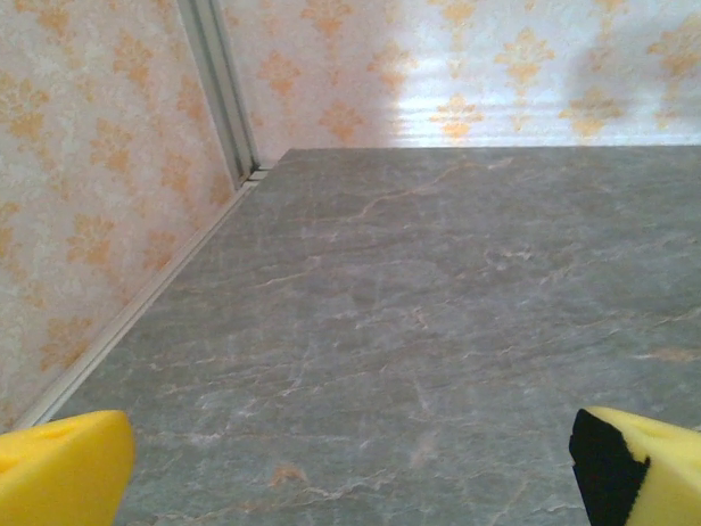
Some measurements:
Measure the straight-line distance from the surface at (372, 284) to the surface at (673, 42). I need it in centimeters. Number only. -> 37.7
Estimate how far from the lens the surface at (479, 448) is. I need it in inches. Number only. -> 9.4
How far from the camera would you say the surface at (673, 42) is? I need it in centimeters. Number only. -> 43.2
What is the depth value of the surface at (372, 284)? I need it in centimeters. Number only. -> 36.0
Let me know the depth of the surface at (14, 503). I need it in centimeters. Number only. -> 6.4
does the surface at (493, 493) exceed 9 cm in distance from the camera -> yes
